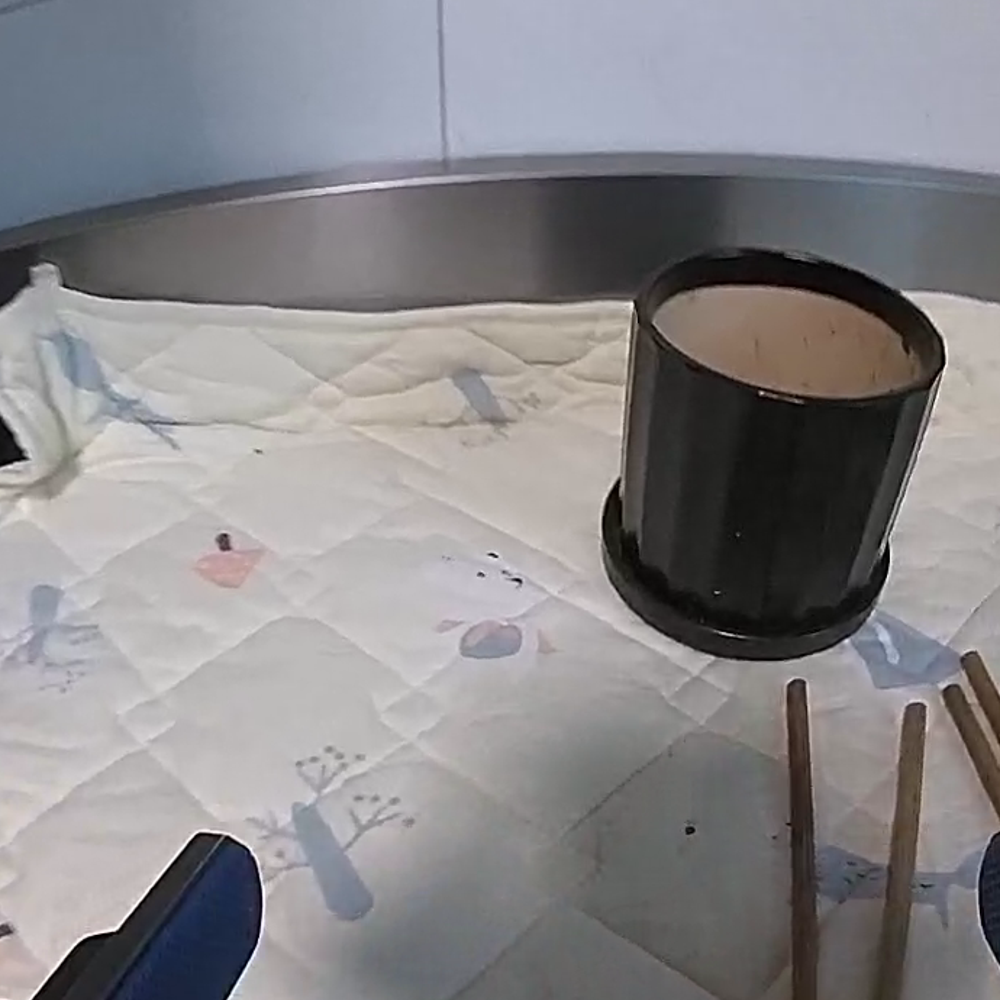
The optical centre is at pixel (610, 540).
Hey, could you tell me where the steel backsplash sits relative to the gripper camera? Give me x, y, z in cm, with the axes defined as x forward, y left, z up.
35.8, 6.4, 15.9
